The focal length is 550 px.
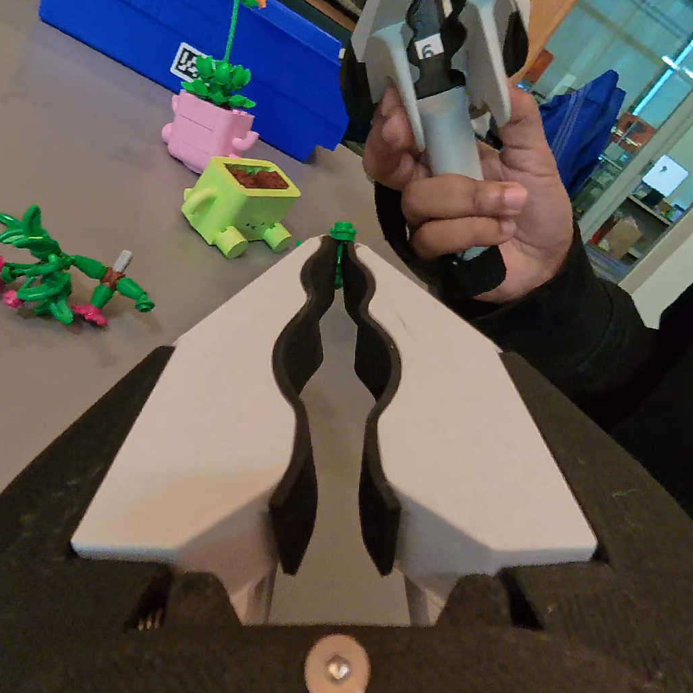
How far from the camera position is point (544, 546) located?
0.222ft

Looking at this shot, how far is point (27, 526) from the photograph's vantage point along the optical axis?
0.225 ft

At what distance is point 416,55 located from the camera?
0.776 ft

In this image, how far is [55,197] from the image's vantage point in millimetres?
281

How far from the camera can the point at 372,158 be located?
0.887 feet

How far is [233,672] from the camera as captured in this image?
5.3 cm

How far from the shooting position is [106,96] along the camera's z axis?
0.407 meters

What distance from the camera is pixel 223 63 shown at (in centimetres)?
35.2

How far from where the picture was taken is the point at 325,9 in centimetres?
151.2
